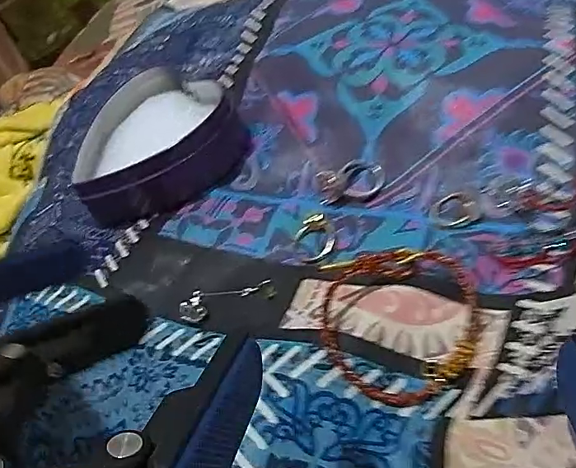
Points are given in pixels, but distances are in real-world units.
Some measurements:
What's the length of the vector from the spot at (413, 204) to the spot at (527, 105)? Roughly is fine.
=> 7 centimeters
What's the length of the vector from the spot at (522, 107) to the spot at (25, 41)? Roughly is fine.
=> 190 centimeters
What's the length of the vector from the spot at (36, 41) to the spot at (514, 90)? Roughly is fine.
=> 185 centimeters
Please determine whether the spot at (25, 41) is closer to the camera than the spot at (514, 90). Return a boolean.
=> false
How far into the scene is the spot at (527, 105), counting from the camera? Roughly is fine.
=> 22 centimeters
